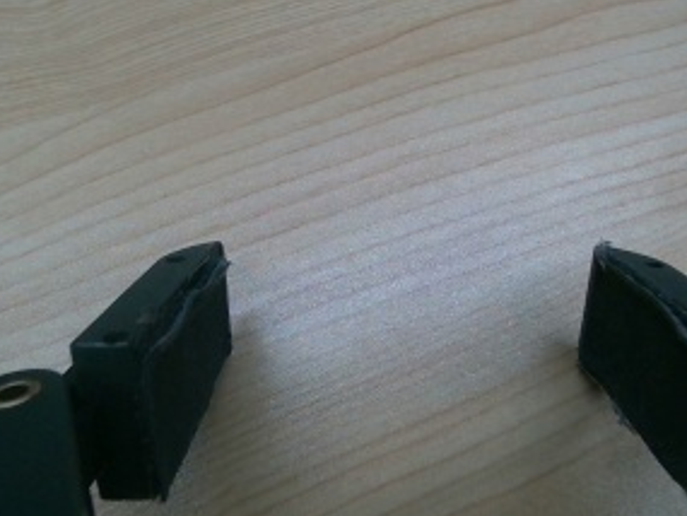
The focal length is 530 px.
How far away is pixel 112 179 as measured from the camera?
13.0 cm

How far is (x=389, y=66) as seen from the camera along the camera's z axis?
14.6 cm

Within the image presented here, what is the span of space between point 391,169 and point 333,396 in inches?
2.25

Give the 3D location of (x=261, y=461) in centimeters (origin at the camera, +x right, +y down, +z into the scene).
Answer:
(-1.6, 3.9, 10.1)

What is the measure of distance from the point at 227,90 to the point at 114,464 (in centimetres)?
10.5

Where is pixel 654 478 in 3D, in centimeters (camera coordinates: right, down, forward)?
(6.0, 4.2, 9.9)

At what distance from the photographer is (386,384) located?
108 millimetres

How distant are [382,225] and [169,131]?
0.061 m

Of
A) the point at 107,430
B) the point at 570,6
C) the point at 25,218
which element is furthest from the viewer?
the point at 570,6

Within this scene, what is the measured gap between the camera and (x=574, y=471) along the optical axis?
10.0cm

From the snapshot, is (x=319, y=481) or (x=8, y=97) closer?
(x=319, y=481)

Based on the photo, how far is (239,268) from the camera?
119 mm

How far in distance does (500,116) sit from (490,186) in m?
0.023

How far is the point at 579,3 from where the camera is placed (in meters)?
0.158

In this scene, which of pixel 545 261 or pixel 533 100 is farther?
pixel 533 100

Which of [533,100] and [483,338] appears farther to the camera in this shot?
[533,100]

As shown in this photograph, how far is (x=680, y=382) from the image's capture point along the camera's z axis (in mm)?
70

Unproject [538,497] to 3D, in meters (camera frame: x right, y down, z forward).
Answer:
(0.037, 0.045, 0.098)

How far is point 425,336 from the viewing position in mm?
112

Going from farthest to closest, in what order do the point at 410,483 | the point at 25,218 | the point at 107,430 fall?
the point at 25,218
the point at 410,483
the point at 107,430

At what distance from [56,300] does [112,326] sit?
0.198ft

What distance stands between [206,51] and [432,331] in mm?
102

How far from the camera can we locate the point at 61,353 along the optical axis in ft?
0.364
